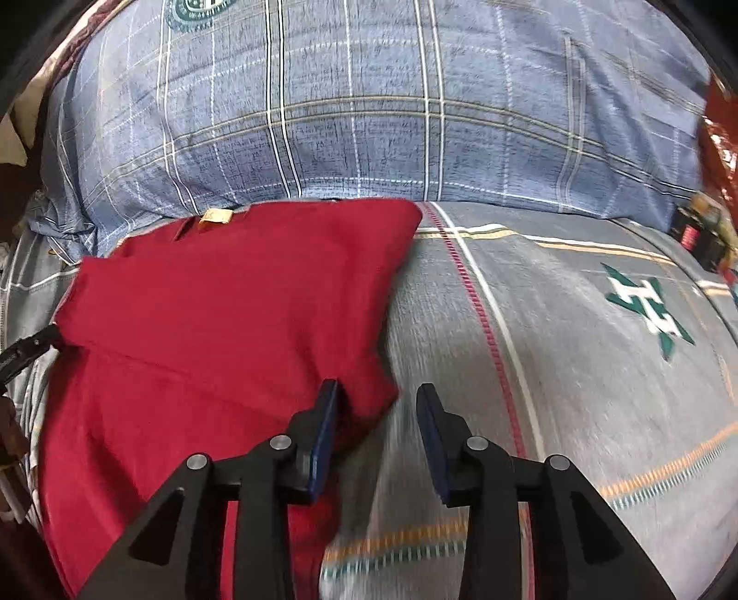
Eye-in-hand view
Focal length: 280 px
How much farther off is point (x=314, y=117) than point (x=590, y=371)? Answer in inches. Leave out the unit.
4.2

How much farther off is point (x=197, y=108) than point (x=256, y=322)? Answer in inches. Leave out the unit.
2.6

How much farther off is point (x=215, y=209) than point (x=401, y=211)? Answer in inches. Leave out the unit.
2.8

What distance is point (x=328, y=181) from the camera at? Answer in inches. Leave out the unit.
11.1

How far does point (x=256, y=322) sit from point (x=590, y=371)? Answer in inches. Leave out the unit.
7.6

